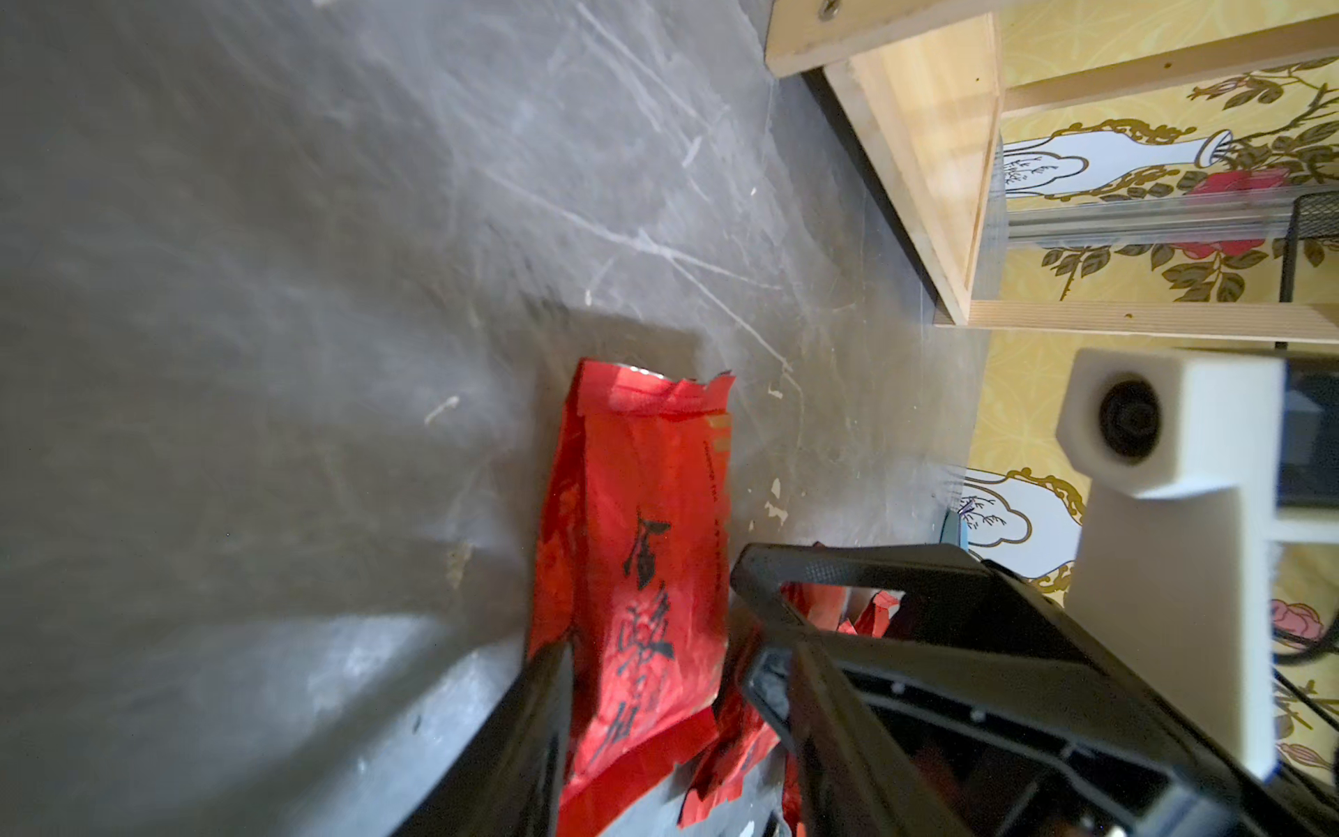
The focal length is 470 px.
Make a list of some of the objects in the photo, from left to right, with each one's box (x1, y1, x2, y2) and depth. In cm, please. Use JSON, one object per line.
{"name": "red foil packet", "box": [529, 360, 734, 837], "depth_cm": 10.4}
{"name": "red foil packet", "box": [679, 584, 902, 834], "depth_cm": 16.9}
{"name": "wooden frame", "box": [766, 0, 1339, 344], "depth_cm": 20.9}

